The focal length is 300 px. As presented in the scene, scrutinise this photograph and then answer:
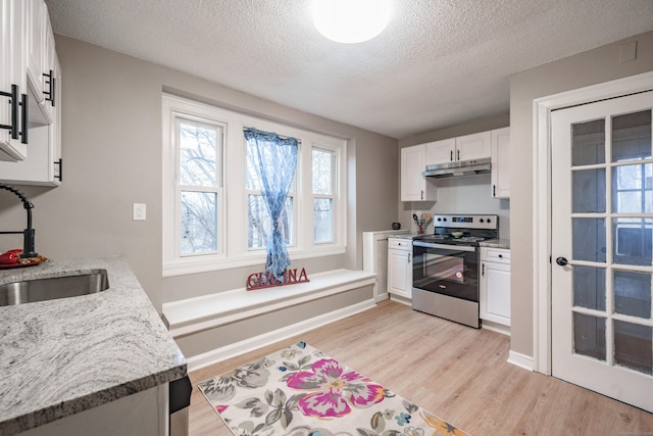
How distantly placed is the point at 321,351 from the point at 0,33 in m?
2.61

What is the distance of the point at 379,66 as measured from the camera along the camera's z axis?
2.31 meters

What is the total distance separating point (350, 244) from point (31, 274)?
312cm

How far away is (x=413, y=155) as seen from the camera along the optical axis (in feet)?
13.3

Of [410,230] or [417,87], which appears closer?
[417,87]

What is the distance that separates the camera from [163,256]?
258 centimetres

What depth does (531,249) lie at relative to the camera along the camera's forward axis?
2.32m

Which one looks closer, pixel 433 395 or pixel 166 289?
pixel 433 395

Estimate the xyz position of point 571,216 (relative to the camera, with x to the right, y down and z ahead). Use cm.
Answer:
(177, -1, 214)

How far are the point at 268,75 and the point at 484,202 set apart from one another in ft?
9.58

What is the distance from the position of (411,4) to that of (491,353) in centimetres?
271

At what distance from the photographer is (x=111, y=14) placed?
5.74 feet

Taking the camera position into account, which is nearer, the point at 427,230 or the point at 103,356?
the point at 103,356

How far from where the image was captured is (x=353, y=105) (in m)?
3.15

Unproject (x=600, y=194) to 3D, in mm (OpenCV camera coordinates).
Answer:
(1878, -161, 2037)

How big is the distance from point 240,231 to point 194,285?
2.18 feet

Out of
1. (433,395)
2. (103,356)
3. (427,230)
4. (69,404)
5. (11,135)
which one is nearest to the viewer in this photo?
(69,404)

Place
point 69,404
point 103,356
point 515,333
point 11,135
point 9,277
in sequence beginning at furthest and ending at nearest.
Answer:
1. point 515,333
2. point 9,277
3. point 11,135
4. point 103,356
5. point 69,404

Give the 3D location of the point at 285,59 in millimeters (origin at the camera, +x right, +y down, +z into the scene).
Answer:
(-308, -1181, 2219)

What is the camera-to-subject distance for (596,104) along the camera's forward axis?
6.72 feet

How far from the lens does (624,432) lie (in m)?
1.65

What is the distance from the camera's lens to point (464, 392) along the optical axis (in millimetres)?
2029

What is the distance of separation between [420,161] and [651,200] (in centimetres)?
232
